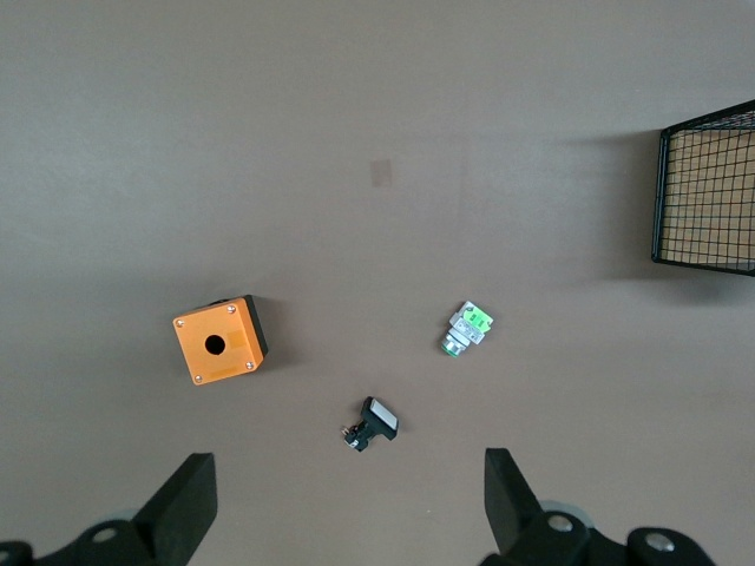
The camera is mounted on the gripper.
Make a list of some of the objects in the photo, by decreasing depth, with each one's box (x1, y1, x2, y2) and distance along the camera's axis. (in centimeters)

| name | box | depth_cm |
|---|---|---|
| black wire basket | [652, 100, 755, 276] | 54.2 |
| black switch component | [342, 396, 399, 452] | 53.7 |
| white green electrical component | [441, 301, 493, 357] | 52.9 |
| orange box | [173, 295, 268, 386] | 49.6 |

